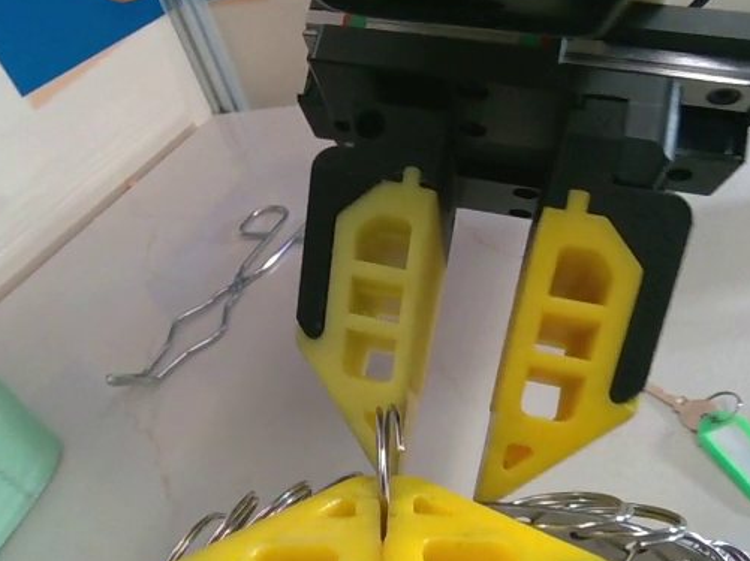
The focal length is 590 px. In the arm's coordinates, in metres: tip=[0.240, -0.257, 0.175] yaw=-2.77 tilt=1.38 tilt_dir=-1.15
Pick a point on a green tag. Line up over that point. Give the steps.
Green tag: at (732, 442)
Where the gripper would land: below the image
Error right in the image ~ 0.114 m
Error up in the image ~ 0.111 m
Image right, in the arm's axes = (cos(yaw), sin(yaw)) = (cos(-2.77), sin(-2.77)) = (-0.932, -0.363)
Image up, in the arm's axes = (-sin(yaw), cos(yaw)) = (0.363, -0.932)
Move = error right * image right + error up * image up = 0.114 * (-0.932, -0.363) + 0.111 * (0.363, -0.932) = (-0.066, -0.145) m
Goal = tip + move = (0.240, -0.257) + (-0.066, -0.145) = (0.174, -0.402) m
Distance to move = sqrt((-0.066)**2 + (-0.145)**2) = 0.159 m
Lined up before moving (within 0.02 m)? 0.159 >= 0.02, so no
